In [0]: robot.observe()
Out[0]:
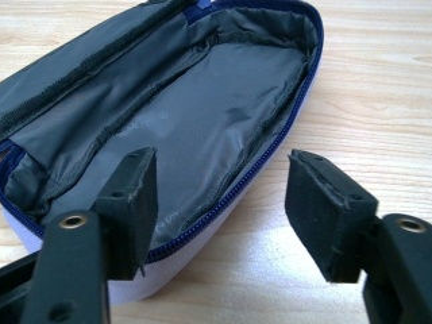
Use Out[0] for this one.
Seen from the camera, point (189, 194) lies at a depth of 17 centimeters.
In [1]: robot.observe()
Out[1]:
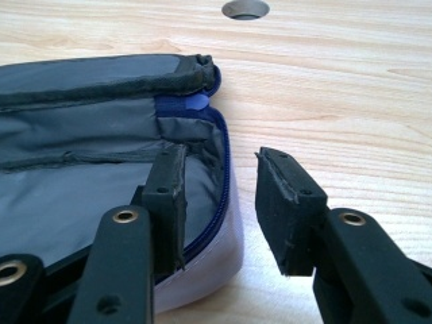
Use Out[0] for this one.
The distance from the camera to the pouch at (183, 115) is 21 centimeters.
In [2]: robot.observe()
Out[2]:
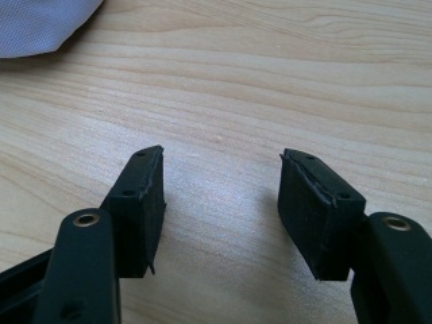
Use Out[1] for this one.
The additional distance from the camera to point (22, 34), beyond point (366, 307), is 24 centimeters.
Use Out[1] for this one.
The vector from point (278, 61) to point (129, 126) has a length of 14 centimeters.
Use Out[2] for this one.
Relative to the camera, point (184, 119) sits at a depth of 13 centimeters.
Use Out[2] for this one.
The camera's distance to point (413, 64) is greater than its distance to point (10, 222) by 6 centimeters.
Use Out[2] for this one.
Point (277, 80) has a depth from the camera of 14 centimeters.
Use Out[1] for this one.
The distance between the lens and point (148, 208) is 7 centimeters.
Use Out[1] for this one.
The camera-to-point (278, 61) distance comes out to 25 centimeters.
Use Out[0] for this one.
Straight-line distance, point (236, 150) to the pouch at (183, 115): 5 centimeters.
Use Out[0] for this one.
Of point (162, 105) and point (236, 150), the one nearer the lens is point (236, 150).
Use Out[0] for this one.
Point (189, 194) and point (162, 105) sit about 8 centimeters from each other.
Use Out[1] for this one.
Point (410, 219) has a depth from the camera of 16 centimeters.
